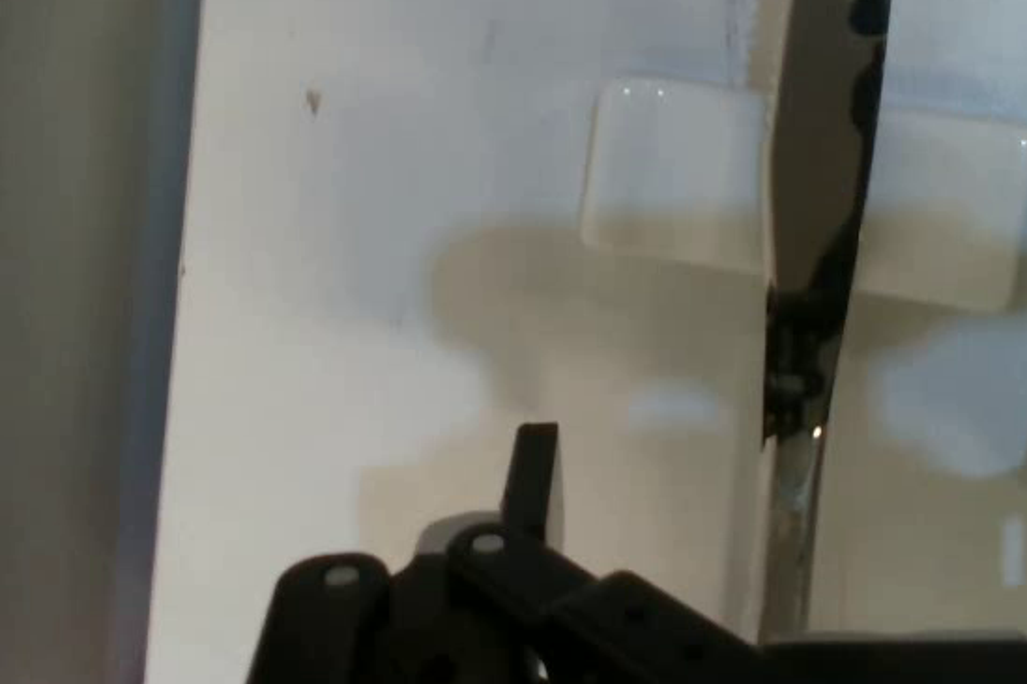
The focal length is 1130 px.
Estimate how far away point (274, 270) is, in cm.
24.1
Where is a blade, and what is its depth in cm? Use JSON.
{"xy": [833, 60], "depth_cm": 18.5}
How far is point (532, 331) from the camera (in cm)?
22.7
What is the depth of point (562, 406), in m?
0.227
